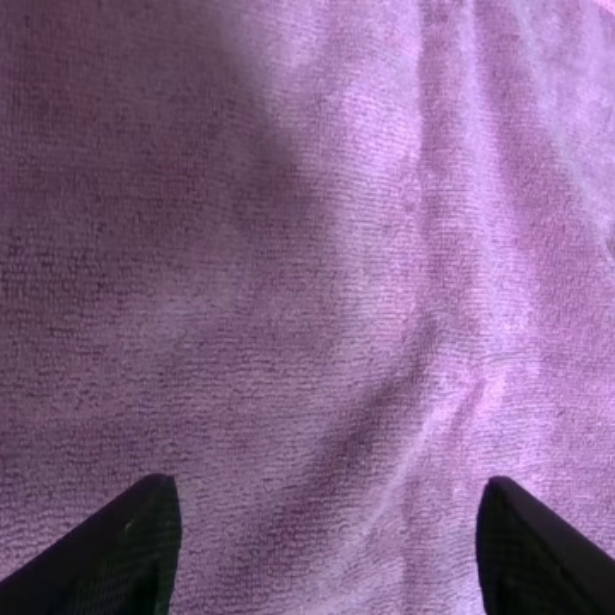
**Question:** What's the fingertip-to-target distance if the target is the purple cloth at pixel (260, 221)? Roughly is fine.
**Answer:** ~10 centimeters

